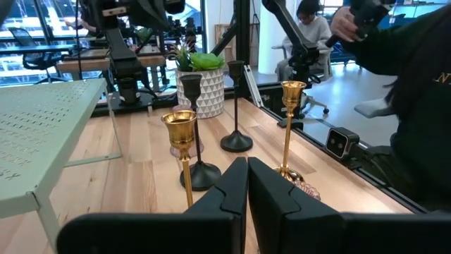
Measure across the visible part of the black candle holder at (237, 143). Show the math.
True size ≈ 17.6 cm
Edge pixels: (236, 61), (236, 152)
Size in the image = 152 - 61 = 91 px
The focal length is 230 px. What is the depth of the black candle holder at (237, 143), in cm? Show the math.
Depth = focal length * true size / size in the image = 230 * 17.6 / 91 = 44.5 cm
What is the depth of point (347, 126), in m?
2.48
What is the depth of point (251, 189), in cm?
9.1
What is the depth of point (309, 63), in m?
0.82
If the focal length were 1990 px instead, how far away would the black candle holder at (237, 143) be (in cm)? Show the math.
Depth = focal length * true size / size in the image = 1990 * 17.6 / 91 = 384.9 cm
